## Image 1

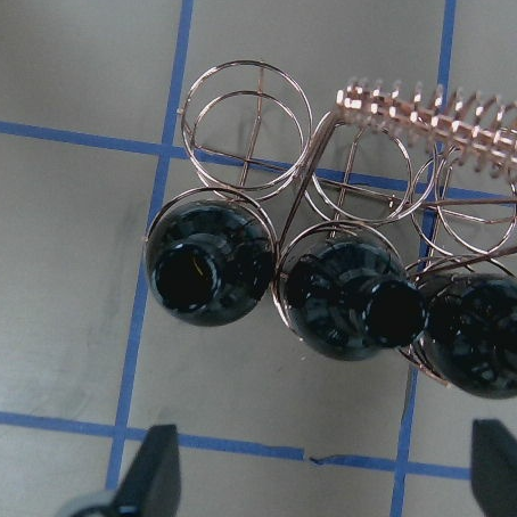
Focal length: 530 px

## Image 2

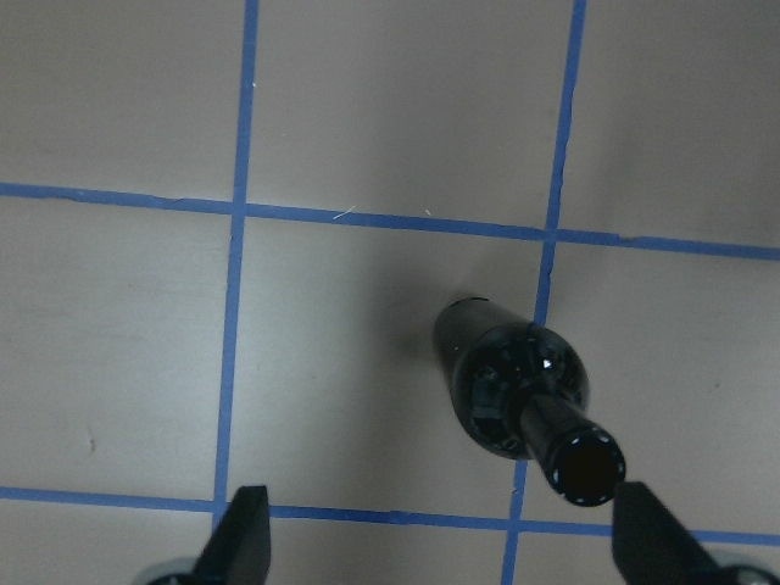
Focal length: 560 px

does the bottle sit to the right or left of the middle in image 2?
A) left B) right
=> B)
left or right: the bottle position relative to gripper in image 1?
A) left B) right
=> B)
